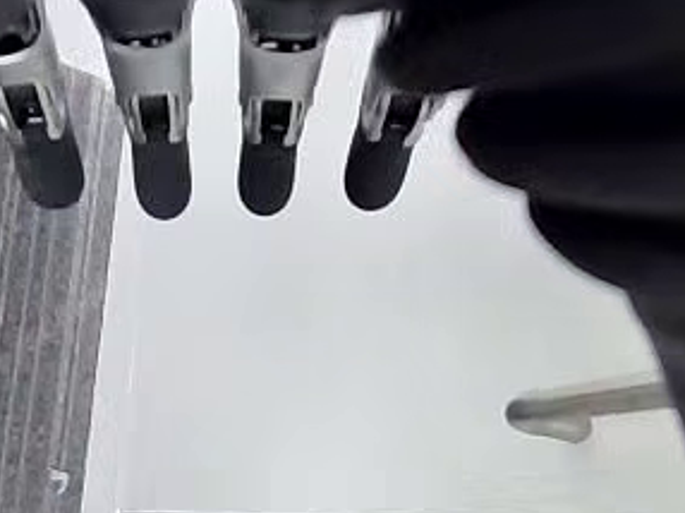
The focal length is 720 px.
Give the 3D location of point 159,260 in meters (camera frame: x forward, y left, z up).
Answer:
(0.544, 0.141, -0.001)

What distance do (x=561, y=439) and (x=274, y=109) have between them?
0.129 m

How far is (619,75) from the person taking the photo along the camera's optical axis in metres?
0.064

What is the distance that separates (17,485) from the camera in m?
0.566

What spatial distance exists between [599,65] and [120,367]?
1.813ft

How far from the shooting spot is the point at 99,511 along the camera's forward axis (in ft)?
1.797

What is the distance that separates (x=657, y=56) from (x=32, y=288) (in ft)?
2.047

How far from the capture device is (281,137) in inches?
6.10

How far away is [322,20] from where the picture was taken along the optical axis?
0.117 m

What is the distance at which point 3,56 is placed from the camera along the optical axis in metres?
0.111

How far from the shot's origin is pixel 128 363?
559mm

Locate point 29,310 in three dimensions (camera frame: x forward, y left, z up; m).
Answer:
(0.603, 0.272, -0.045)

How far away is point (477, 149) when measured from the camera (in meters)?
0.081

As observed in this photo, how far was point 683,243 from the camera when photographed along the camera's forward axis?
6.9 cm

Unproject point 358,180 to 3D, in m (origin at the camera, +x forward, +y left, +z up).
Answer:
(0.159, -0.003, 0.017)
